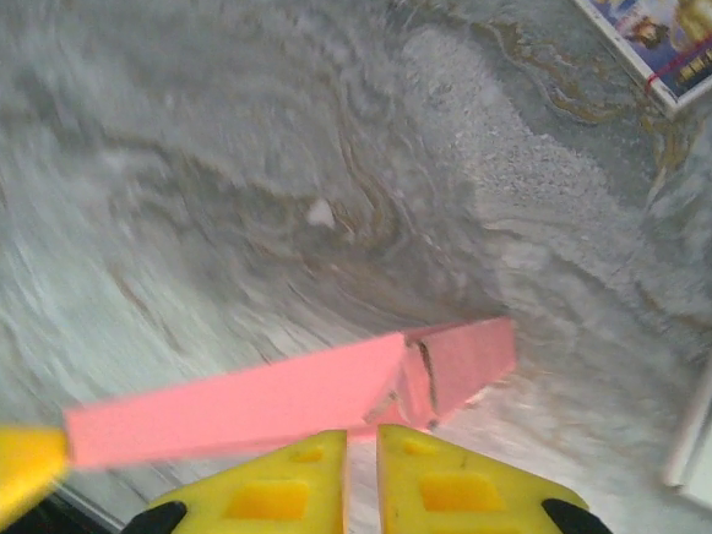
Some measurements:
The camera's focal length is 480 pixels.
straight-line distance the box @ x=271, y=403 to pixel x=140, y=238:
29.3 centimetres
the box @ x=271, y=403 depth:
16.9 centimetres
front-most of pixel x=132, y=455, pixel x=140, y=238:
Pixel x=132, y=455
pixel x=625, y=11 → pixel x=359, y=15 length:
15.8 centimetres
measured depth of pixel x=482, y=399:
26.8 centimetres
depth reading for pixel x=322, y=311:
31.9 centimetres
foreground pick, pixel x=359, y=15 vs pixel x=612, y=112:
Pixel x=612, y=112
